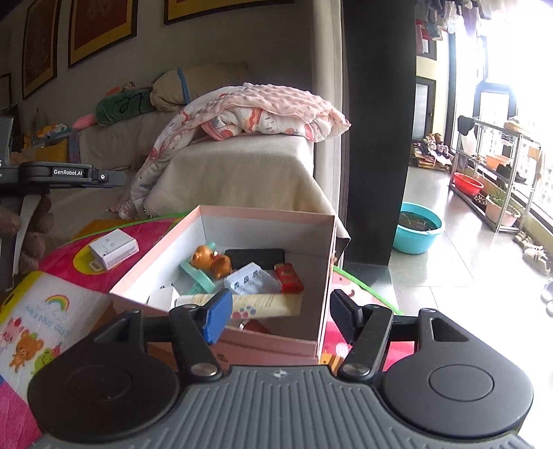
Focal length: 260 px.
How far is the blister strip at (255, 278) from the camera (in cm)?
31.1
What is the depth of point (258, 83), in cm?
104.1
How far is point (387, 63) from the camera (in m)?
0.701
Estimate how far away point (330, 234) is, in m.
0.331
